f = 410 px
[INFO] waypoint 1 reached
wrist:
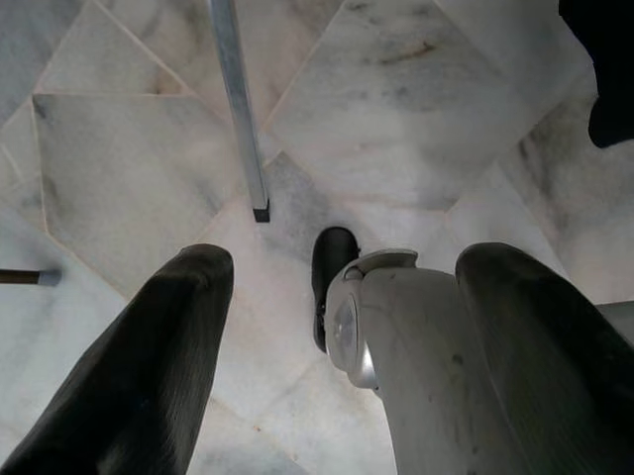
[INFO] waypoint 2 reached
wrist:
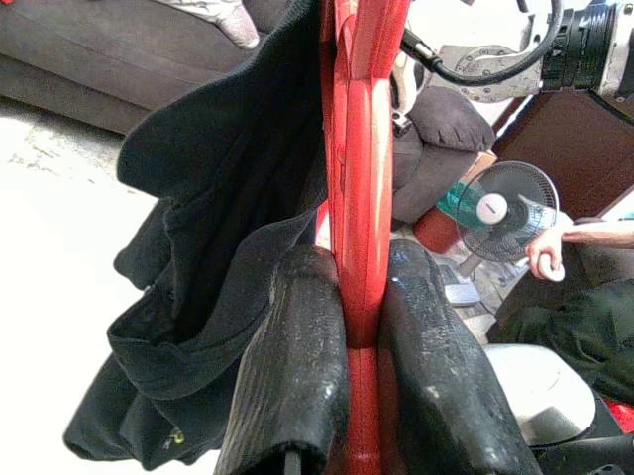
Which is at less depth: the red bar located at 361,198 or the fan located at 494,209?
red bar
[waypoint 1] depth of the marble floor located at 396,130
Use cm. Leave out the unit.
59.9
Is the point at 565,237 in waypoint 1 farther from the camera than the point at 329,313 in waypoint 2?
yes
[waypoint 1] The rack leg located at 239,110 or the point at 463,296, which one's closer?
point at 463,296
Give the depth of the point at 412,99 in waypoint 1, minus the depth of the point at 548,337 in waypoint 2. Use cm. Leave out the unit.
-45.7
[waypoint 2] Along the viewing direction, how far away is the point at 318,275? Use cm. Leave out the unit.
7.4
